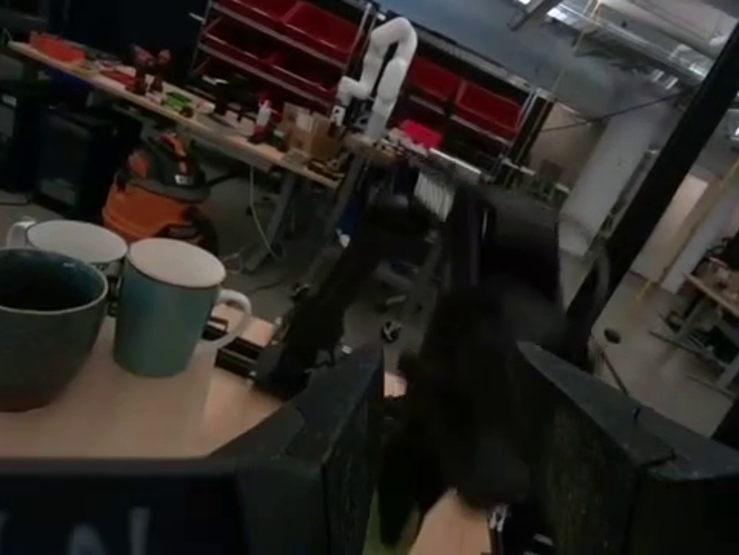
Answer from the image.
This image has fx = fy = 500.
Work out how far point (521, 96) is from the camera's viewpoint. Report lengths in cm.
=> 393.2 centimetres
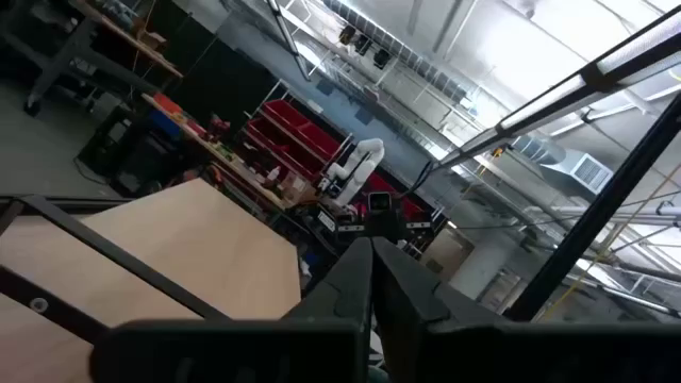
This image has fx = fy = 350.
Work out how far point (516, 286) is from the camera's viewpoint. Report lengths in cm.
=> 487.5 centimetres
